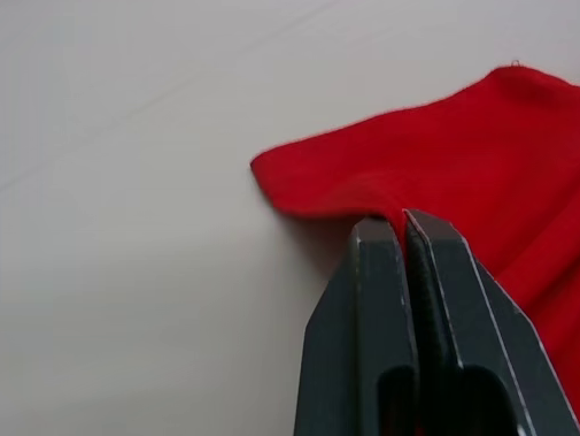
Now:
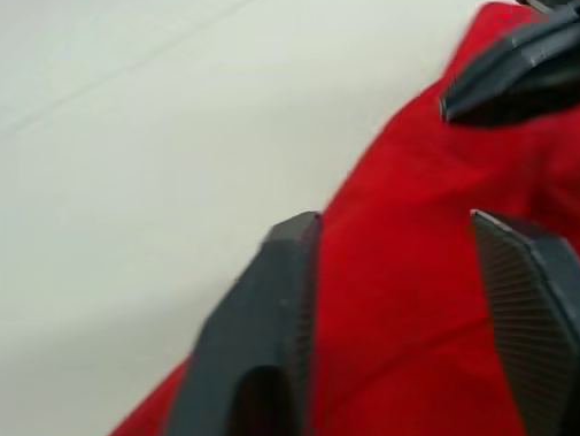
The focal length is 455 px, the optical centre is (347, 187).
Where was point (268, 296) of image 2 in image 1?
on the gripper
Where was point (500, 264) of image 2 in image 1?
on the gripper
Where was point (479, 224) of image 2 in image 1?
on the gripper
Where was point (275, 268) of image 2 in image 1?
on the gripper
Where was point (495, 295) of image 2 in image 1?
on the gripper
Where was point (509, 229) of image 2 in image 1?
on the gripper
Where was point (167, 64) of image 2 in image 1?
out of view
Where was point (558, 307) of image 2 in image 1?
on the gripper
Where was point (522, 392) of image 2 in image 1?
on the gripper
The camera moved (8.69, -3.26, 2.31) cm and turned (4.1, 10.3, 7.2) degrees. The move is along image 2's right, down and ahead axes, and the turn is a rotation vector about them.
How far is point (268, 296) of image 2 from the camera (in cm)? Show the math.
Same point in image 1: it moves with the camera, so can't triangulate
Depth by eye ≈ 6.6 cm
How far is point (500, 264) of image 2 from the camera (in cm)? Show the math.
Same point in image 1: it moves with the camera, so can't triangulate
Depth by eye ≈ 8.3 cm
